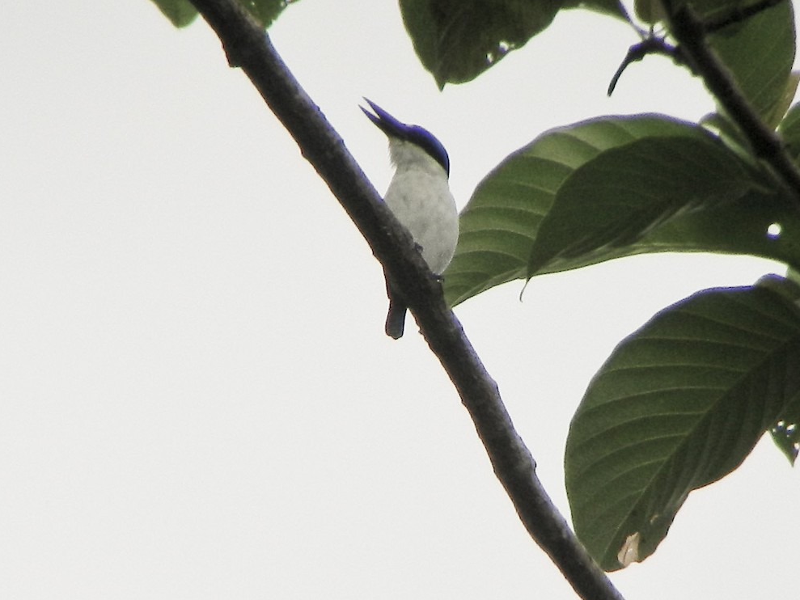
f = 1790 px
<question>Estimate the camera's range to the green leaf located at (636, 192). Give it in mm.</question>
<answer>Looks like 1279 millimetres.</answer>
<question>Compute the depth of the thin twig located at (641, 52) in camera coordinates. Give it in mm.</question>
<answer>I'd say 1190 millimetres.</answer>
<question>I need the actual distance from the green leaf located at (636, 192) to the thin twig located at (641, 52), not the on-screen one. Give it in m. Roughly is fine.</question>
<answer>Best guess: 0.13 metres.</answer>
